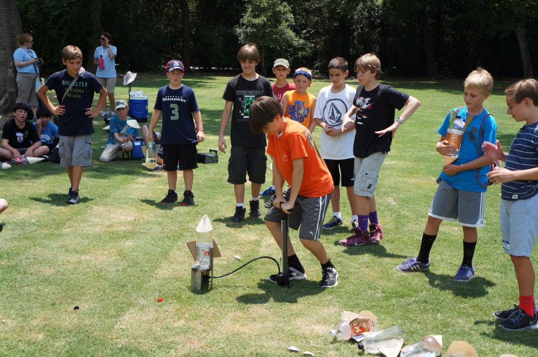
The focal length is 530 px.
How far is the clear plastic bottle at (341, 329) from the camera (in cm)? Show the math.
Edge pixels: (330, 331), (351, 331)
Real size ≈ 15.2 cm
Apparent size = 351 - 330 = 21 px
Depth = focal length * real size / apparent size = 530 * 15.2 / 21 = 383.6 cm
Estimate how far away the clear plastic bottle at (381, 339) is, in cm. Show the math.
Edge pixels: (358, 346), (403, 334)
Real size ≈ 32.1 cm
Apparent size = sqrt((403 - 358)^2 + (346 - 334)^2) = 47 px
Depth = focal length * real size / apparent size = 530 * 32.1 / 47 = 362.0 cm
